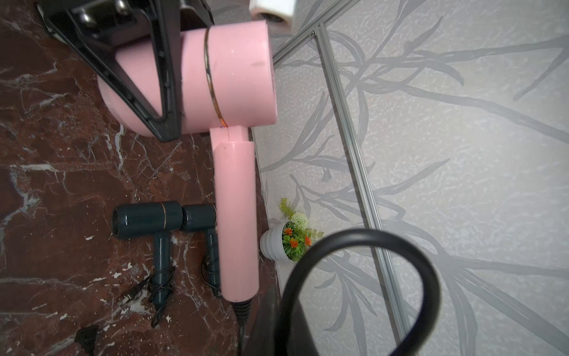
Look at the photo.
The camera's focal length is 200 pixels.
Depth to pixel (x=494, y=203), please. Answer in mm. 454 mm
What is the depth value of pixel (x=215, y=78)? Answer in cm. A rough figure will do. 12 cm
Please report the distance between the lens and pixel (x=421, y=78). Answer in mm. 553 mm
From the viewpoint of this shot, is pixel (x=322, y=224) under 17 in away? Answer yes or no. No
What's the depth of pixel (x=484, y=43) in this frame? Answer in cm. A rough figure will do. 48 cm
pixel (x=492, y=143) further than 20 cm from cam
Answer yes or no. Yes
